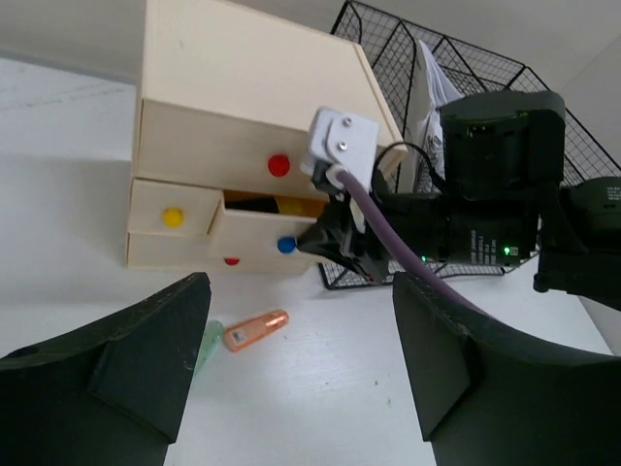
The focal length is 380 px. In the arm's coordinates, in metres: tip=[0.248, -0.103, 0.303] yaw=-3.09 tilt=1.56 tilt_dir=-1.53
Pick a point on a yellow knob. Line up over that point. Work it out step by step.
Yellow knob: at (171, 216)
Spot straight below the gripper: (184, 429)
Offset right in the image: about -0.059 m
Offset up in the image: about 0.151 m
Image right, in the arm's axes = (cos(yaw), sin(yaw)) = (cos(-3.09), sin(-3.09)) = (-0.999, -0.052)
Image up, in the arm's axes = (-sin(yaw), cos(yaw)) = (0.052, -0.999)
Move = offset right * image right + offset up * image up = -0.059 * (-0.999, -0.052) + 0.151 * (0.052, -0.999) = (0.067, -0.148) m
Goal = tip + move = (0.248, -0.103) + (0.067, -0.148) = (0.315, -0.251) m
Length of the move = sqrt(0.067^2 + (-0.148)^2) = 0.162 m
Lined up to begin with (within 0.02 m)? 0.162 >= 0.02, so no
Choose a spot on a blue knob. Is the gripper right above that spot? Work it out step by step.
Blue knob: at (287, 242)
Spot straight below the gripper: (184, 429)
Offset right in the image: about 0.056 m
Offset up in the image: about 0.159 m
Image right, in the arm's axes = (cos(yaw), sin(yaw)) = (cos(-3.09), sin(-3.09)) = (-0.999, -0.052)
Image up, in the arm's axes = (-sin(yaw), cos(yaw)) = (0.052, -0.999)
Move = offset right * image right + offset up * image up = 0.056 * (-0.999, -0.052) + 0.159 * (0.052, -0.999) = (-0.048, -0.162) m
Goal = tip + move = (0.248, -0.103) + (-0.048, -0.162) = (0.200, -0.265) m
Length of the move = sqrt((-0.048)^2 + (-0.162)^2) = 0.169 m
Lined up (within 0.02 m)? 0.169 >= 0.02, so no
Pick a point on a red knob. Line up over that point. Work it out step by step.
Red knob: at (278, 165)
Spot straight below the gripper: (184, 429)
Offset right in the image: about 0.016 m
Offset up in the image: about 0.169 m
Image right, in the arm's axes = (cos(yaw), sin(yaw)) = (cos(-3.09), sin(-3.09)) = (-0.999, -0.052)
Image up, in the arm's axes = (-sin(yaw), cos(yaw)) = (0.052, -0.999)
Move = offset right * image right + offset up * image up = 0.016 * (-0.999, -0.052) + 0.169 * (0.052, -0.999) = (-0.007, -0.170) m
Goal = tip + move = (0.248, -0.103) + (-0.007, -0.170) = (0.241, -0.273) m
Length of the move = sqrt((-0.007)^2 + (-0.170)^2) = 0.170 m
Lined up to begin with (within 0.02 m)? 0.170 >= 0.02, so no
